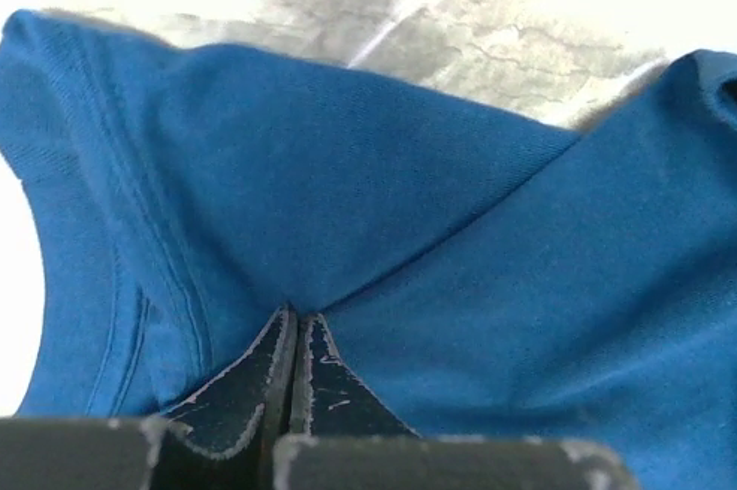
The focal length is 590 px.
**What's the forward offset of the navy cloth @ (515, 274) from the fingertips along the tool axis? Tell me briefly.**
Around 0.6 inches to go.

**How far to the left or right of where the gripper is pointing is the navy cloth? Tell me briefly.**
Maybe 2.2 inches to the right.

